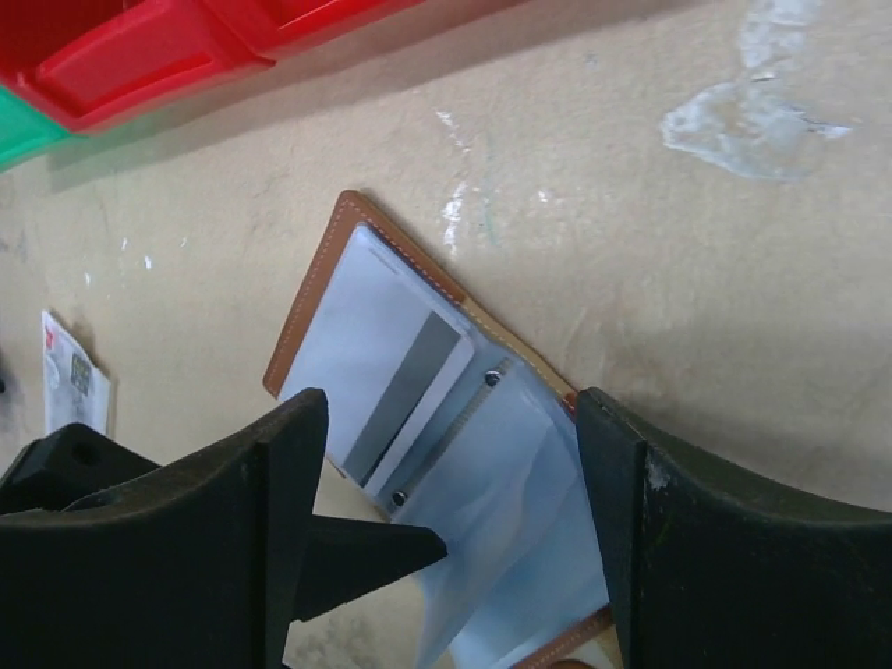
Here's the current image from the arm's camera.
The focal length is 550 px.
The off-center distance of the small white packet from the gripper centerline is 245 mm left.
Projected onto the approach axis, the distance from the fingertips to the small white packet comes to 117 mm.
